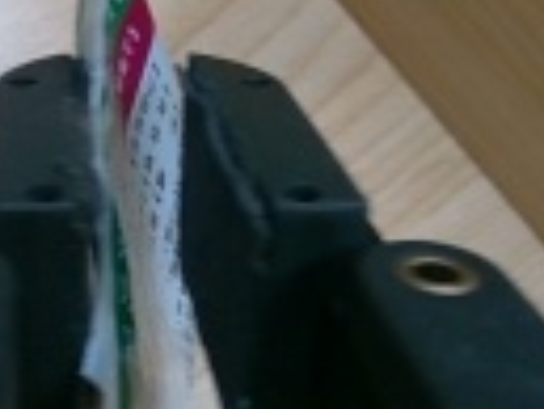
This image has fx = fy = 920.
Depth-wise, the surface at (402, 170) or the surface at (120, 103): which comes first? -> the surface at (120, 103)
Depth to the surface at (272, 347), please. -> 3.2 inches
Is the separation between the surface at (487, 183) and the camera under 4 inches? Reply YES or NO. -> NO
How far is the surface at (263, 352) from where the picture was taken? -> 3.3 inches
